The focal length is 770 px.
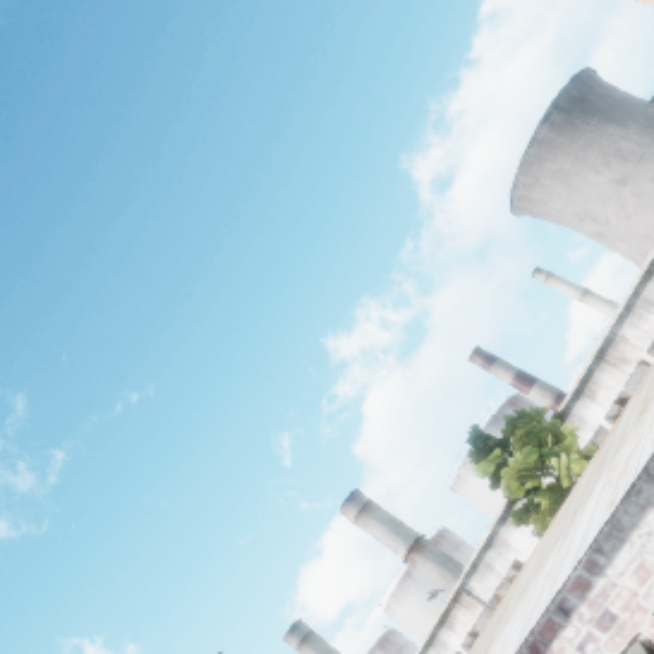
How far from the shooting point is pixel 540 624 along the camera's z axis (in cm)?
792

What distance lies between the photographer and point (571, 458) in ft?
79.7

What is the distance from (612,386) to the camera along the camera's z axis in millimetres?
41079

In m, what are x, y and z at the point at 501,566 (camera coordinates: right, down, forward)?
(10.10, 14.51, 46.17)

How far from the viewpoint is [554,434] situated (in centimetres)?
2554

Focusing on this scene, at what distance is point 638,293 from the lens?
3966 cm

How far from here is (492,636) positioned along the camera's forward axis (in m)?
12.0

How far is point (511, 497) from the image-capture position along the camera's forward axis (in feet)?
83.8

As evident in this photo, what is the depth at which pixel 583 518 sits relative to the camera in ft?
30.1

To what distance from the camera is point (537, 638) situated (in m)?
7.97
